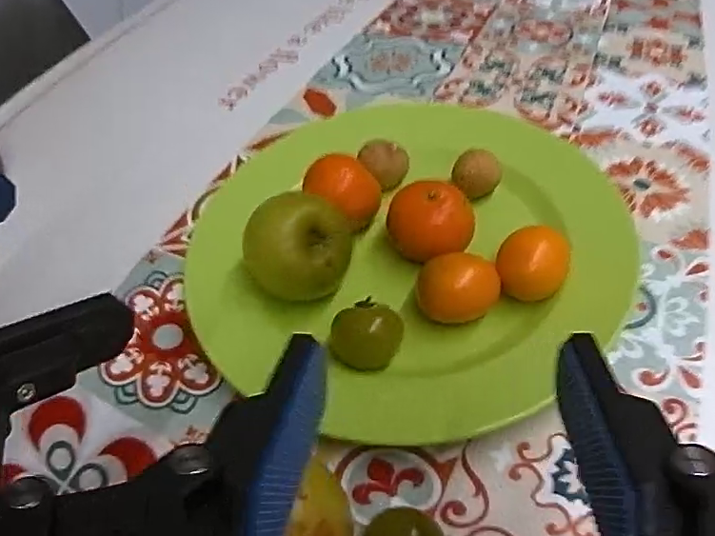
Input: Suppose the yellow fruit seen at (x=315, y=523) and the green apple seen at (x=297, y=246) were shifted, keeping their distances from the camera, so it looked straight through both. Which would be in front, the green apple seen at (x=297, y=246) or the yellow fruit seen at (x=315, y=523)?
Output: the yellow fruit
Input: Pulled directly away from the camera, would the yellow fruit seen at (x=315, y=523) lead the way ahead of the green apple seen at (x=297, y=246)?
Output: no
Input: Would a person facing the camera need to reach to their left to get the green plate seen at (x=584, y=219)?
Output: yes
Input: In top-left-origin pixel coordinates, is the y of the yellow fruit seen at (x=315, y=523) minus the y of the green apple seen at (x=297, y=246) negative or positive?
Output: positive
